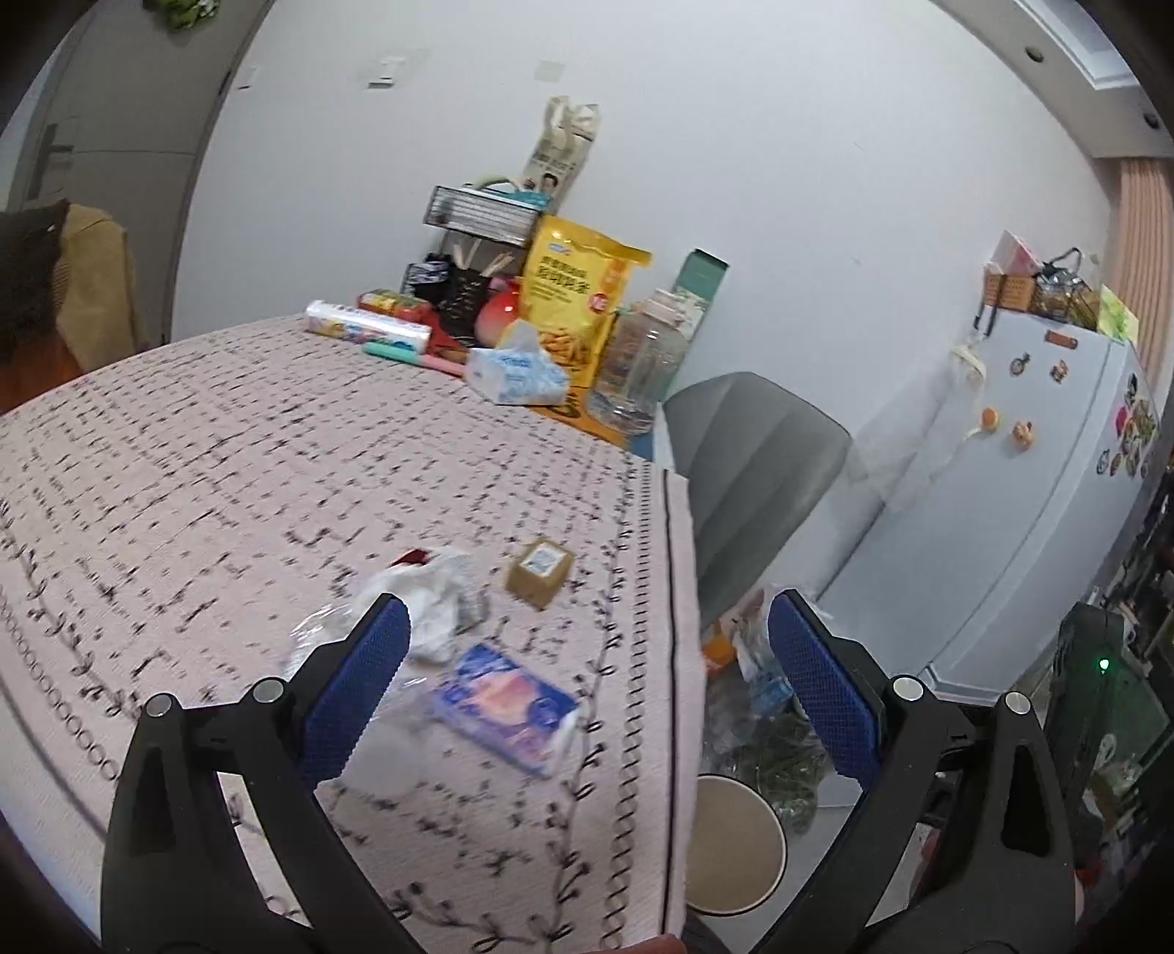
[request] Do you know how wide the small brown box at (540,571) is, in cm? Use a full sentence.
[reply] For the small brown box at (540,571), the width is 3.8 cm.
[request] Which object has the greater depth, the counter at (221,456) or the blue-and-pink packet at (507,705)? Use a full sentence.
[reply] Of the counter at (221,456) and the blue-and-pink packet at (507,705), the one sitting further away is the counter.
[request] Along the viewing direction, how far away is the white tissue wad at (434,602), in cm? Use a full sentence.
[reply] The white tissue wad at (434,602) lies at roughly 21.1 cm from the camera.
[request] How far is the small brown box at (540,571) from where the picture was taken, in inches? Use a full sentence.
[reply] In camera coordinates, the small brown box at (540,571) has a depth of 11.8 in.
